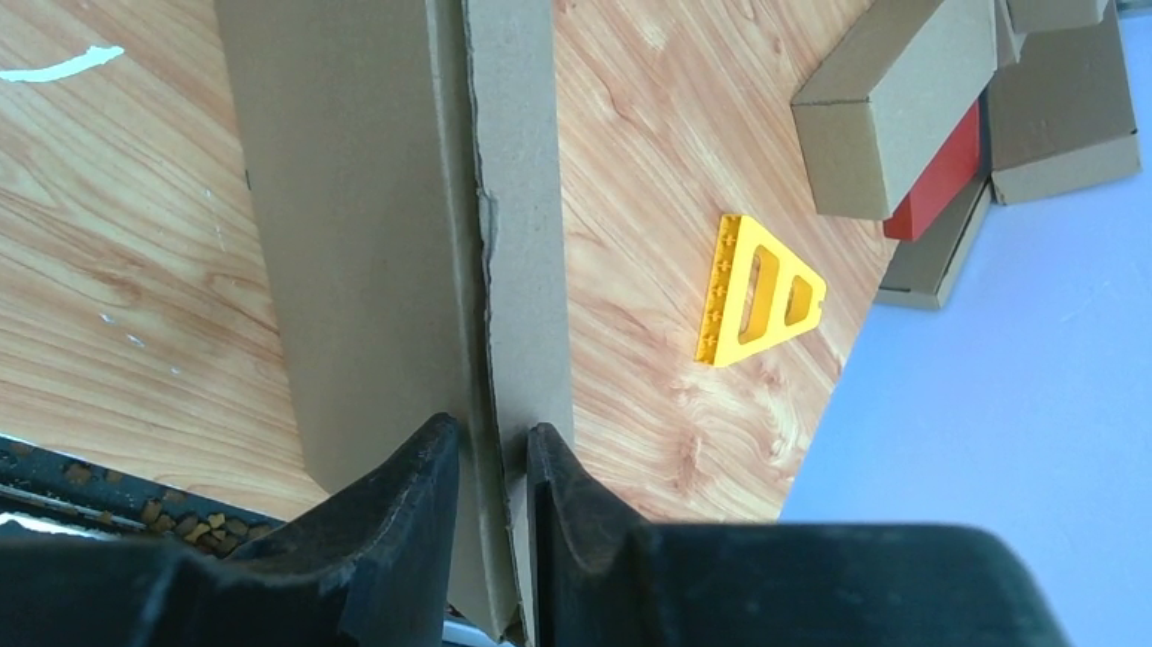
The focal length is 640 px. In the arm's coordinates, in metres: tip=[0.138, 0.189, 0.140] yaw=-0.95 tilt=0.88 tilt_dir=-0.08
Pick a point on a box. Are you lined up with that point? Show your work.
Box: at (881, 103)
Going straight down, the gripper lands at: (489, 430)
Offset right in the image ≈ 0.358 m
Offset up in the image ≈ 0.107 m
Image right, in the arm's axes = (cos(yaw), sin(yaw)) = (cos(-0.95), sin(-0.95)) = (0.582, -0.813)
Image up, in the arm's axes = (-sin(yaw), cos(yaw)) = (0.813, 0.582)
Move = offset right * image right + offset up * image up = 0.358 * (0.582, -0.813) + 0.107 * (0.813, 0.582) = (0.295, -0.229) m
Target = tip + move = (0.138, 0.189) + (0.295, -0.229) = (0.433, -0.040) m
Length of the move = sqrt(0.295^2 + (-0.229)^2) = 0.373 m
Lined up (within 0.02 m)? 0.373 >= 0.02, so no
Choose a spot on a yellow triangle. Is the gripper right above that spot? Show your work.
Yellow triangle: at (791, 293)
Going straight down, the gripper lands at: (489, 430)
Offset right in the image ≈ 0.362 m
Offset up in the image ≈ -0.019 m, after correcting for the viewing angle (in raw pixels, the point is above the landing spot)
Image right, in the arm's axes = (cos(yaw), sin(yaw)) = (cos(-0.95), sin(-0.95)) = (0.582, -0.813)
Image up, in the arm's axes = (-sin(yaw), cos(yaw)) = (0.813, 0.582)
Move = offset right * image right + offset up * image up = 0.362 * (0.582, -0.813) + (-0.019) * (0.813, 0.582) = (0.195, -0.305) m
Target = tip + move = (0.138, 0.189) + (0.195, -0.305) = (0.333, -0.116) m
Length of the move = sqrt(0.195^2 + (-0.305)^2) = 0.362 m
Lined up (within 0.02 m)? 0.362 >= 0.02, so no
